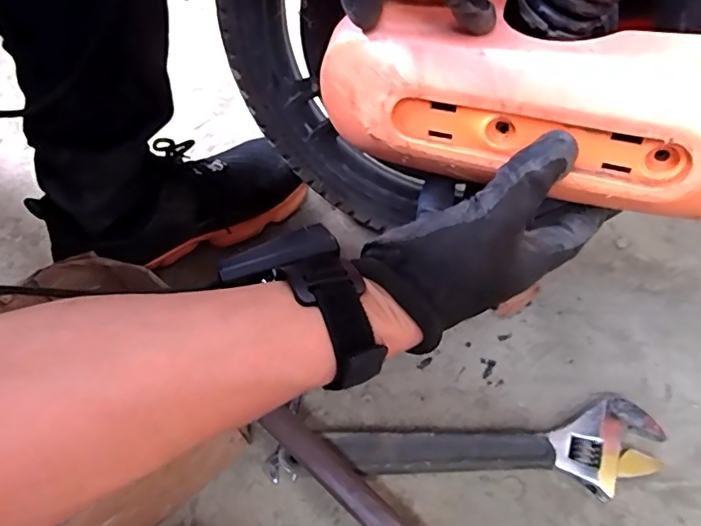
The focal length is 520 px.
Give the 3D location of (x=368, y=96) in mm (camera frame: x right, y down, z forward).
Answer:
(10, -97, 301)

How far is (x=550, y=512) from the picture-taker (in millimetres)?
385

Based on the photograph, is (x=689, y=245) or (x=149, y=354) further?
(x=689, y=245)

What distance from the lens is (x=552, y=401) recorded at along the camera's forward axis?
43.2 cm

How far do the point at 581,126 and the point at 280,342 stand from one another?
0.18 metres

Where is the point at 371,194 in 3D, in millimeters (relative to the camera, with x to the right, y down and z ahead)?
(21, -67, 502)

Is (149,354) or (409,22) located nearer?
(149,354)

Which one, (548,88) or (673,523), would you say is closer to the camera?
(548,88)

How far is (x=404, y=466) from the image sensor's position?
0.39 meters

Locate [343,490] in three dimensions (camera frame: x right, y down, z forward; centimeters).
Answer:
(-0.5, 16.4, 37.2)

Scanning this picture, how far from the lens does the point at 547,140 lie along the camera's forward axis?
0.27 meters

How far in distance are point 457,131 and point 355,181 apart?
217 mm

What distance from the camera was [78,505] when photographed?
0.17 m

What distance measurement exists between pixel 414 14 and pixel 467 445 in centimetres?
30.5

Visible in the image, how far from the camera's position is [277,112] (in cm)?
47.1

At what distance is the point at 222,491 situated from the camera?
0.40 metres

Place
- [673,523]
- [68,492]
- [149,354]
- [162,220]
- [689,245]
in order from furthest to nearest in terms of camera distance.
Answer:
[689,245], [162,220], [673,523], [149,354], [68,492]

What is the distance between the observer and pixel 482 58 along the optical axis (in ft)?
0.88

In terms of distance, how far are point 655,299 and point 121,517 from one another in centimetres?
47.8

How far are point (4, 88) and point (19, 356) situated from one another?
2.318ft

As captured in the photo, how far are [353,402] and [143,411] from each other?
10.80 inches

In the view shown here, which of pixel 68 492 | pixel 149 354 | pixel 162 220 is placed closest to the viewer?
pixel 68 492

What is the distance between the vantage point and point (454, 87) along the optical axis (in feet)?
0.89
